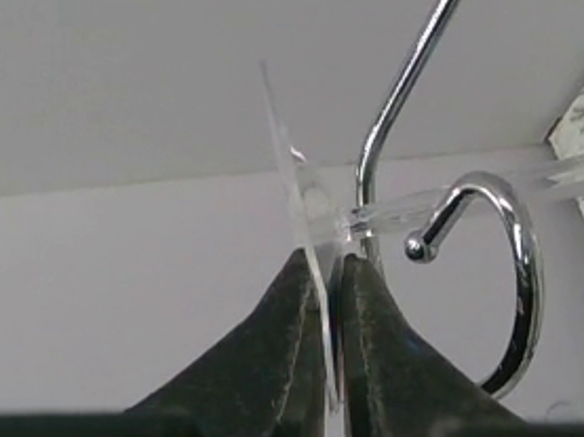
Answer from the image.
Query: Find the distance between the surface at column 553, row 47 and the camera. No need to be exact.
Result: ~0.61m
Query: how far away is the surface at column 538, row 106 from the camera in this shot
No need to be exact.
Result: ~0.68m
Query: Is it more than 0.3m from the camera to the surface at column 249, row 180? (Y/N)
Result: Y
Query: In this picture, how far from the camera is the surface at column 566, row 24? No need to be exact.
Result: ~0.59m
Query: How far is the surface at column 304, row 77 from me, looking through this camera? No need to be exact.
Result: ~0.59m
Query: Is the gap between the camera and the surface at column 205, row 85 smaller than 0.7m? (Y/N)
Result: Y
Query: Give me the range from the camera to the surface at column 144, row 250. No need to be exact.
Result: ~0.63m
